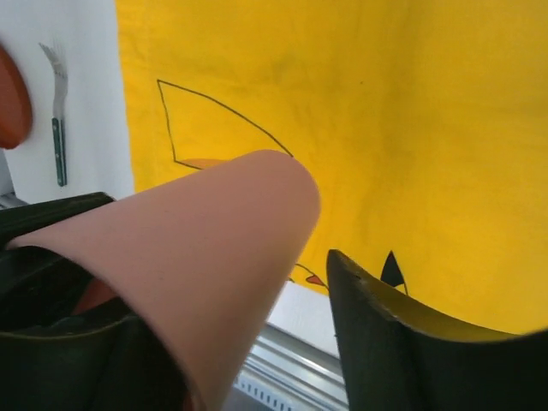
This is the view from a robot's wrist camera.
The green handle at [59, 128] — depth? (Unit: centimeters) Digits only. 47.2
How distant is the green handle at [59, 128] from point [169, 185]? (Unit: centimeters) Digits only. 43.3
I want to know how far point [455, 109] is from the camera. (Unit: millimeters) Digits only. 240
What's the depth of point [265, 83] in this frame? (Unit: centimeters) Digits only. 30.3
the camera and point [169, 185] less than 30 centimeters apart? Yes
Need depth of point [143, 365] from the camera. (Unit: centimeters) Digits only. 7.5
